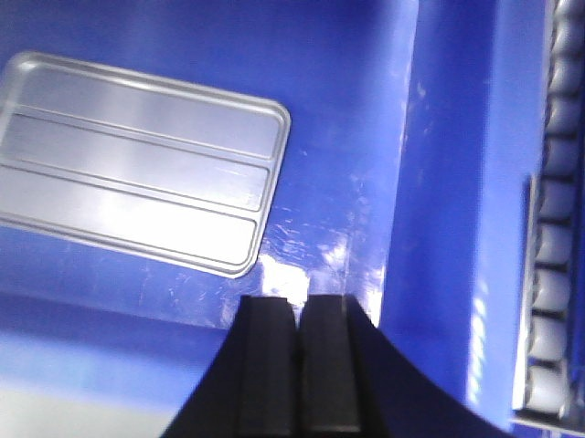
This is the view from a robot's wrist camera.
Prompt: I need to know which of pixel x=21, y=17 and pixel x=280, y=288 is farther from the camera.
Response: Pixel x=21, y=17

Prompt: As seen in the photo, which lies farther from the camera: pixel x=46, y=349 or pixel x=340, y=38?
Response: Pixel x=340, y=38

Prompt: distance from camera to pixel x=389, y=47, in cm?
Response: About 38.7 centimetres

